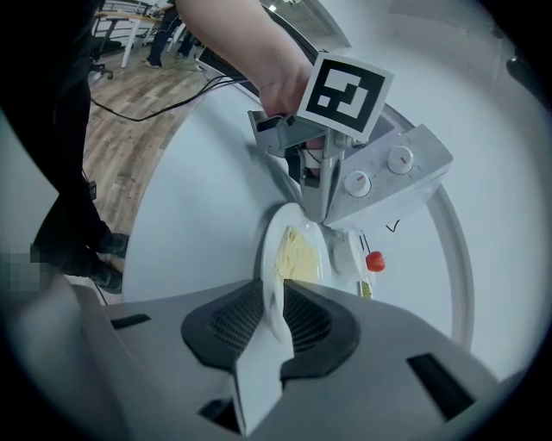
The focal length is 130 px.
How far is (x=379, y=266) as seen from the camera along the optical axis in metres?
0.385

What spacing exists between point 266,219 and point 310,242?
8.5 centimetres

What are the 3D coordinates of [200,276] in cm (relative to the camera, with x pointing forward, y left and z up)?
(8.2, 5.2, -4.2)

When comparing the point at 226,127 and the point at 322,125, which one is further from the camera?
the point at 226,127

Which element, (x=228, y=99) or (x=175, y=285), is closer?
(x=175, y=285)

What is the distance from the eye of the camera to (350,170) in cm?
20.5

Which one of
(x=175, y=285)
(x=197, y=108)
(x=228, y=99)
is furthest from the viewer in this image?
(x=228, y=99)

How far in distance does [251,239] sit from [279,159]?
19.1cm

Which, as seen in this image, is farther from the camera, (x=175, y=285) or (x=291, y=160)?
(x=291, y=160)

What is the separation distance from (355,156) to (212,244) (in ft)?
0.937

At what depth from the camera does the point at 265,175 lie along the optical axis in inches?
7.61

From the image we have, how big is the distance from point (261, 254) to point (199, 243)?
0.200 ft

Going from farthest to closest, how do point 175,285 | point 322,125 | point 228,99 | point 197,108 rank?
point 228,99
point 197,108
point 322,125
point 175,285

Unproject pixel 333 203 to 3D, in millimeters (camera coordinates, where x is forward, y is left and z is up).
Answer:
(216, -104, 25)

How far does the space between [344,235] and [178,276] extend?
0.245m

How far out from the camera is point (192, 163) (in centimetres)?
11.3

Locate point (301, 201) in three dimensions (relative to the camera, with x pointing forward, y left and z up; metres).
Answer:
(0.239, -0.052, 0.030)

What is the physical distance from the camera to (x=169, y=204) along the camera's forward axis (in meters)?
0.085

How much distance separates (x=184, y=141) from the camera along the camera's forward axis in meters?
0.114

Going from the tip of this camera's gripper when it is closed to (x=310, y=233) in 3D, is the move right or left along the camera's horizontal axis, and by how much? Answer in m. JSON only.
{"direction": "right", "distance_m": 0.064}

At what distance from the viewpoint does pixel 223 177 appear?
135 millimetres

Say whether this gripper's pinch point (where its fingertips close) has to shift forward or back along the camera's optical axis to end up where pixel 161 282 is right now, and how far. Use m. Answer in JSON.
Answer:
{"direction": "back", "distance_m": 0.045}

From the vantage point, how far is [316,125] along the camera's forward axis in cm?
9.8

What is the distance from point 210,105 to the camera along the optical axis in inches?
6.81

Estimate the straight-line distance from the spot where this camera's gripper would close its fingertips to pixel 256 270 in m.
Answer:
0.014

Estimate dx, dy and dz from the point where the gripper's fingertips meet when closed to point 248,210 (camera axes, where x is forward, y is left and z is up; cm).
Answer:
(3.5, 2.0, 6.1)

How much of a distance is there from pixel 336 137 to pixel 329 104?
0.108 ft
